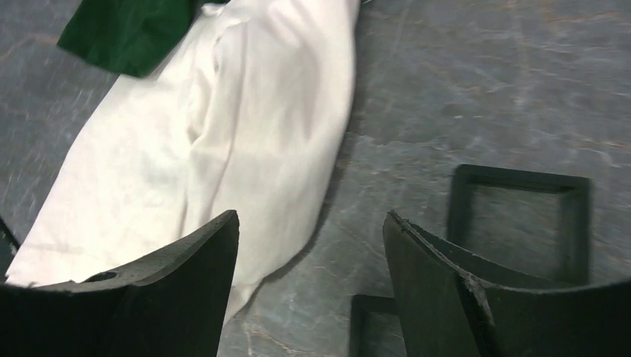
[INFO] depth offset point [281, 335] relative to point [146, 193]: -34 mm
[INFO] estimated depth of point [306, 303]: 213 mm
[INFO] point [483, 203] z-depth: 202 mm
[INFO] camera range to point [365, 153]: 228 mm
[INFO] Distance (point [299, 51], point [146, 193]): 156 mm
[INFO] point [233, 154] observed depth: 206 mm
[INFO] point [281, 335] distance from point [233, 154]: 123 mm
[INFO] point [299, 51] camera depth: 218 mm
